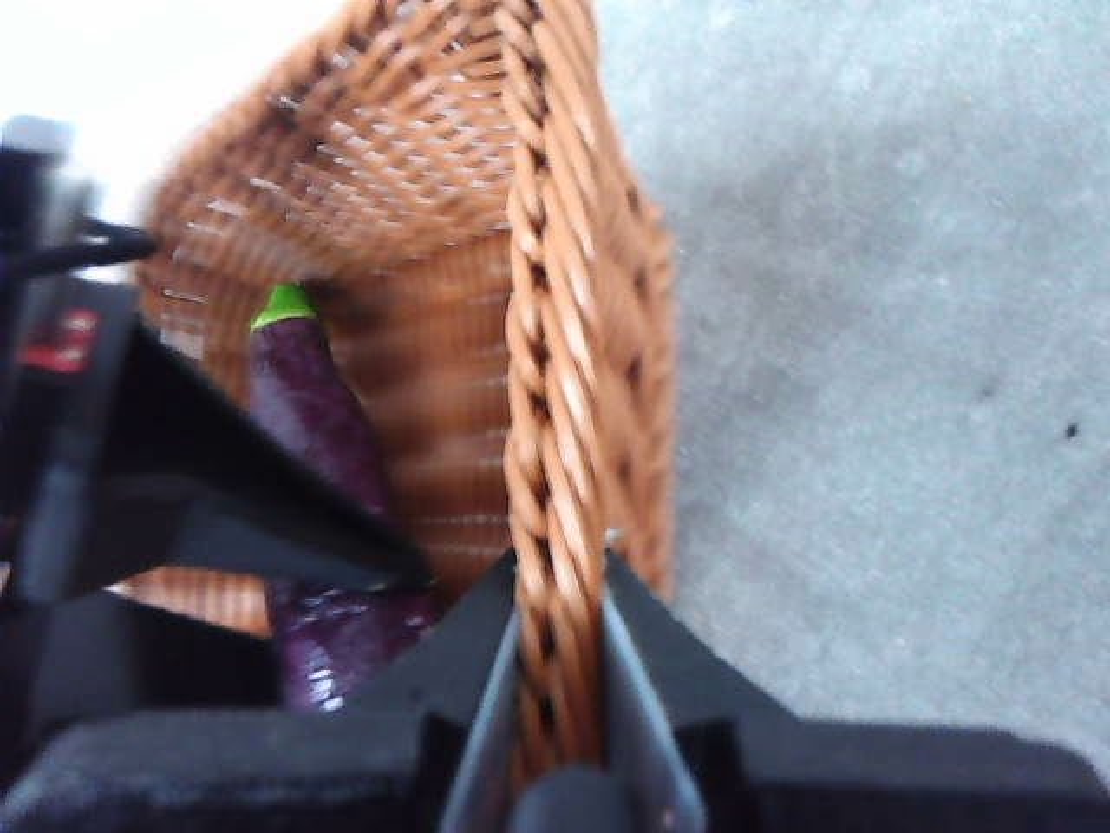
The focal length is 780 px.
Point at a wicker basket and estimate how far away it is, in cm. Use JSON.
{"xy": [422, 165], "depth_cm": 22.0}
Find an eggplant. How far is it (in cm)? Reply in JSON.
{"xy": [337, 637], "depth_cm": 19.8}
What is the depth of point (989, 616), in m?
0.218
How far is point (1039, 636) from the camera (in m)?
0.210
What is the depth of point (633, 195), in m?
0.165
